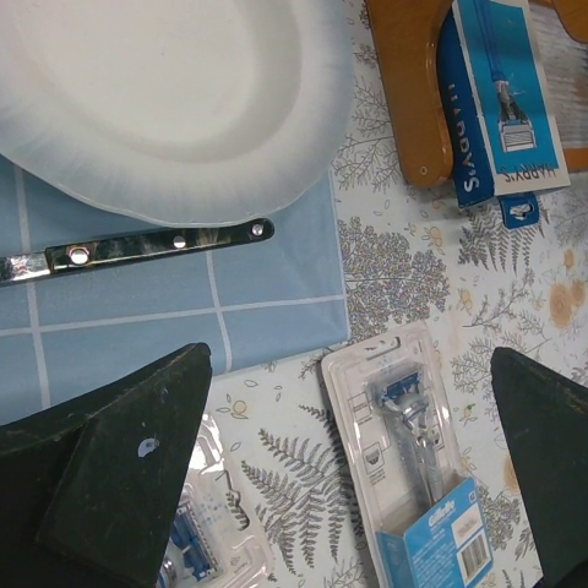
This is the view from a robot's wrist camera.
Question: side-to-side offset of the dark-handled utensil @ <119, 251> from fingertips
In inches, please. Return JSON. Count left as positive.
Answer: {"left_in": 4.3}

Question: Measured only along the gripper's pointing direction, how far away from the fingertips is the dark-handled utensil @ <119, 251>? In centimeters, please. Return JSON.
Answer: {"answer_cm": 7.7}

